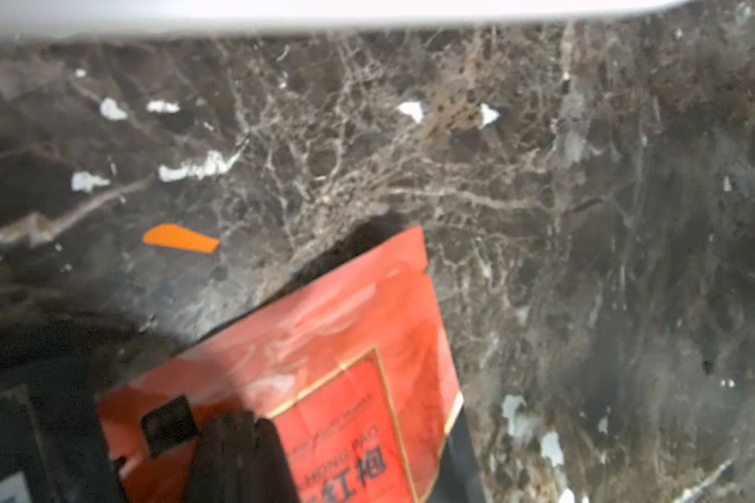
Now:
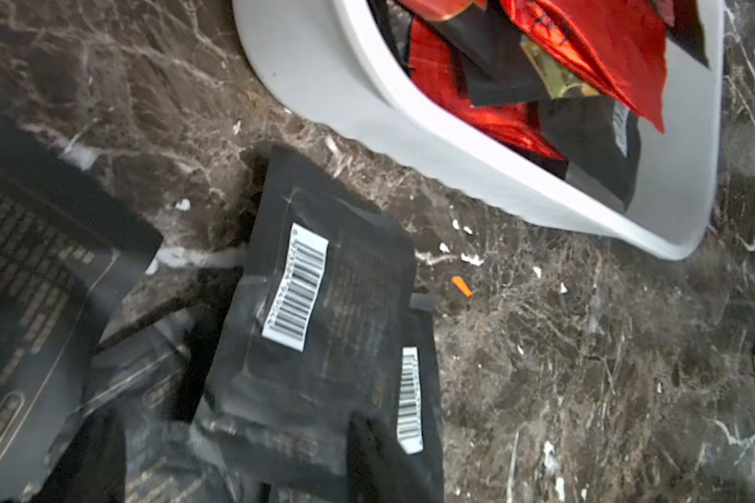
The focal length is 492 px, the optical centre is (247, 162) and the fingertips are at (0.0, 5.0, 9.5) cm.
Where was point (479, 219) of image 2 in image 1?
[203, 63]
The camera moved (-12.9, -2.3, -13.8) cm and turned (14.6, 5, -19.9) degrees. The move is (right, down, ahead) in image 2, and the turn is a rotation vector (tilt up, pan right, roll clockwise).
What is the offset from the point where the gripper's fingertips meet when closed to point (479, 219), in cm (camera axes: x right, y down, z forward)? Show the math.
Same point in image 1: (203, 63)
Lens distortion: small
With the camera's turn undone = (203, 63) rotated by (-14.6, -5, 19.9) degrees = (176, 171)
Parallax in x = 176 - 479 = -303 px
Pixels from centre = 176 - 247 = -71 px
Depth = (focal length * move right - pixels from centre * move ahead) / parallax = (492 * (-12.9) - (-71) * (-13.8)) / (-303) = (-6346.8 - 979.8) / (-303) = -7326.6 / (-303) = 24.2 cm
Right of the camera ~ 11.4 cm
Down from the camera ~ 2.6 cm
Offset = (right, down, depth) - fingertips = (11.4, 2.6, 24.2) - (0.0, 5.0, 9.5) = (11.4, -2.4, 14.7) cm
Would closing now pinch that exact spot? no
